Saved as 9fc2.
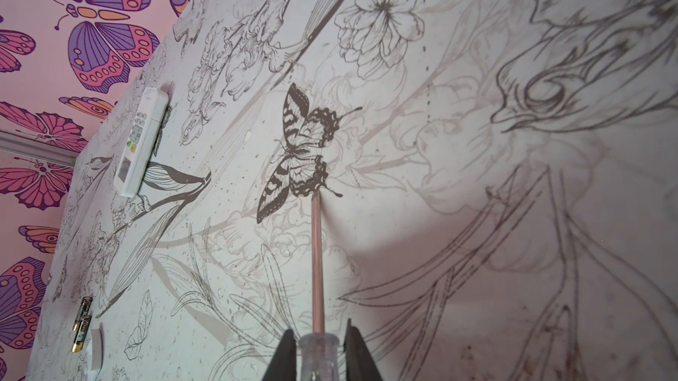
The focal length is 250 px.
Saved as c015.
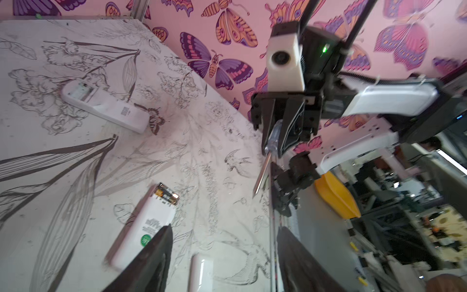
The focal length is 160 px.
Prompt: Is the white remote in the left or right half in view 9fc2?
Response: left

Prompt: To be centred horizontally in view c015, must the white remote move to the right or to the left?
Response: right

